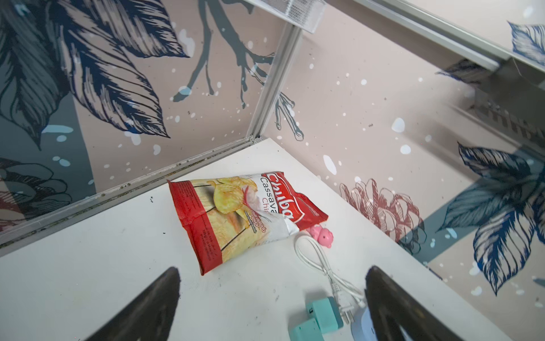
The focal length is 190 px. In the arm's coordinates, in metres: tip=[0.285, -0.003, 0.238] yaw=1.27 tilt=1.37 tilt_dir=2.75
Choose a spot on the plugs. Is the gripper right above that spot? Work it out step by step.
Plugs: at (315, 319)
Going straight down, the gripper lands: below the picture
Error right in the picture ≈ 0.172 m
Error up in the picture ≈ 0.050 m
Picture right, in the arm's axes = (cos(yaw), sin(yaw)) = (cos(1.27), sin(1.27)) = (0.296, 0.955)
Picture up, in the arm's axes = (-sin(yaw), cos(yaw)) = (-0.955, 0.296)
Move = error right × picture right + error up × picture up = 0.172 × (0.296, 0.955) + 0.050 × (-0.955, 0.296) = (0.003, 0.179) m
Target = tip + move = (0.285, -0.003) + (0.003, 0.179) = (0.288, 0.176) m
Length of the move = √(0.003² + 0.179²) = 0.179 m
Lined up (within 0.02 m)? 0.179 ≥ 0.02, so no
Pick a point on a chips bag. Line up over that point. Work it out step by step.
Chips bag: at (236, 215)
Going straight down, the gripper lands: below the picture
Error right in the picture ≈ 0.017 m
Error up in the picture ≈ 0.162 m
Picture right, in the arm's axes = (cos(yaw), sin(yaw)) = (cos(1.27), sin(1.27)) = (0.296, 0.955)
Picture up, in the arm's axes = (-sin(yaw), cos(yaw)) = (-0.955, 0.296)
Move = error right × picture right + error up × picture up = 0.017 × (0.296, 0.955) + 0.162 × (-0.955, 0.296) = (-0.150, 0.064) m
Target = tip + move = (0.285, -0.003) + (-0.150, 0.064) = (0.135, 0.061) m
Length of the move = √((-0.150)² + 0.064²) = 0.163 m
Already lined up (within 0.02 m)? 0.163 ≥ 0.02, so no
